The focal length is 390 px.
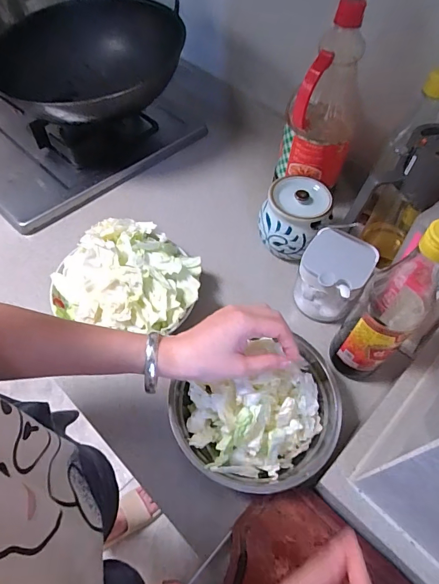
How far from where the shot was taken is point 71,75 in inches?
30.24

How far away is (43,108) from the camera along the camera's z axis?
579mm

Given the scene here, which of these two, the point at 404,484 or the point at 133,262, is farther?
the point at 133,262

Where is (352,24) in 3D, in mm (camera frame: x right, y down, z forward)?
(168, -338, 488)

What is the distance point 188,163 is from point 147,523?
103.7cm

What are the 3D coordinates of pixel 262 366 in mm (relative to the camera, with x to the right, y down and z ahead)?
(41, 70, 364)

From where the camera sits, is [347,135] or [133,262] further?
[347,135]

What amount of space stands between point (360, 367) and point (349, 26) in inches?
16.87

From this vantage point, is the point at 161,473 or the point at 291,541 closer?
the point at 291,541

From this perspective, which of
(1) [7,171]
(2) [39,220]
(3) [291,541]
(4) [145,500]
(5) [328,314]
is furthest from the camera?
(4) [145,500]

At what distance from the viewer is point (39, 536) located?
0.926 ft

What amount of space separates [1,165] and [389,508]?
0.770 m

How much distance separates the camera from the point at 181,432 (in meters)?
0.414

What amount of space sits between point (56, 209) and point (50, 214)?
1.3cm

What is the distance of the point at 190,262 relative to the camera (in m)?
0.543

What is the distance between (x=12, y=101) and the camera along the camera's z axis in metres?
0.585

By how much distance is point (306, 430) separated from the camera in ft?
1.387

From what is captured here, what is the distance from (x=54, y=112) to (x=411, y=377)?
2.038 feet

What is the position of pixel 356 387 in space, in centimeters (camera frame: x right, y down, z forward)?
(17.4, 12.2, 49.3)

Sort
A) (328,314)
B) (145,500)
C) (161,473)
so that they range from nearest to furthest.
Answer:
(161,473) → (328,314) → (145,500)

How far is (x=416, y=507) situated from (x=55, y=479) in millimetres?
305

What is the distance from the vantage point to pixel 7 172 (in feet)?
2.219

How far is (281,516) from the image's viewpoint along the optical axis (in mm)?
390
